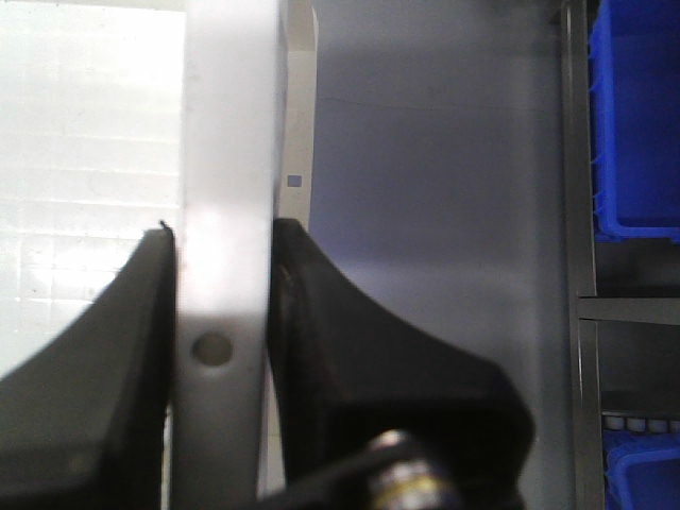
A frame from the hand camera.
What depth does the camera see the spot at (x=75, y=57) at (millimeters)? Reply in plain English.
The camera is 295 millimeters from the spot at (x=75, y=57).

Please compute the straight-line distance between the blue bin at (x=638, y=117) and the spot at (x=17, y=400). I need it in millimeters. Reply in plain English.
Just about 1126 millimeters.

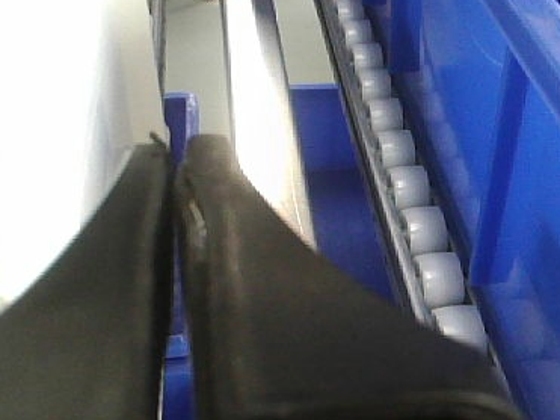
What depth does the camera see the spot at (x=532, y=243) at (millimeters)? Reply in plain English.
The camera is 283 millimeters from the spot at (x=532, y=243).

Please compute the straight-line distance between the spot at (x=452, y=168) and the spot at (x=228, y=319). I need it in millimeters. Reply in plain English.
Just about 335 millimeters.

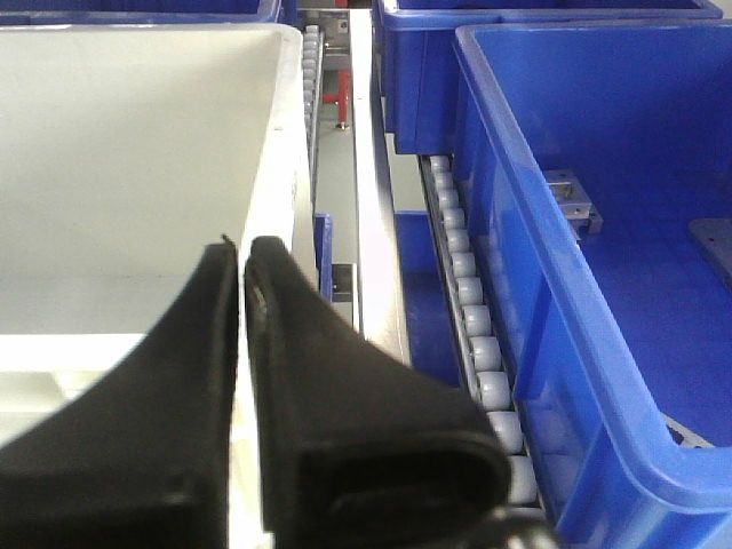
What depth does the camera see the metal rail at (x=373, y=205) at (millimeters)? Reply in plain English.
The camera is 560 millimeters from the metal rail at (x=373, y=205).

Please compute the straight-line distance between the metal rail at (x=373, y=205) and the spot at (x=272, y=174). I need it in millimeters. Reply in plain English.
Just about 320 millimeters.

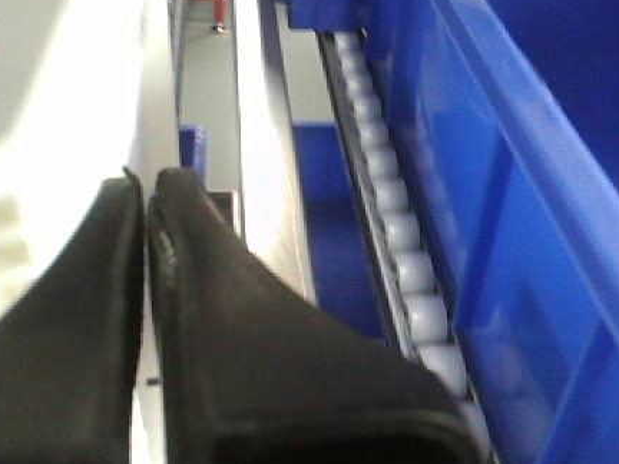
What depth does the camera see the spot at (x=606, y=122) at (millimeters)? Reply in plain English.
The camera is 526 millimeters from the spot at (x=606, y=122).

Please compute the straight-line distance between the spot at (x=606, y=122) and the spot at (x=272, y=159). I need it in millimeters. Reply in plain English.
Just about 254 millimeters.

